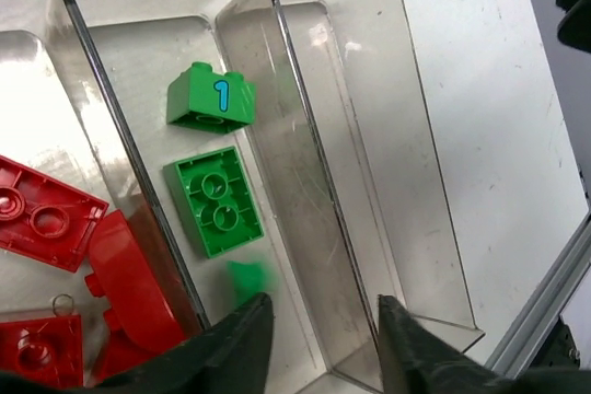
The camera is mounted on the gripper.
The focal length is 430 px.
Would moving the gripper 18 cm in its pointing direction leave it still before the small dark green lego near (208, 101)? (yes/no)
No.

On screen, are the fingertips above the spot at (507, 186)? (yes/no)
No.

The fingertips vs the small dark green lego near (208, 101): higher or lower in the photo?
Lower.

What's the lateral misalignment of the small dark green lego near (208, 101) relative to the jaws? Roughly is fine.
Left 0.05 m.

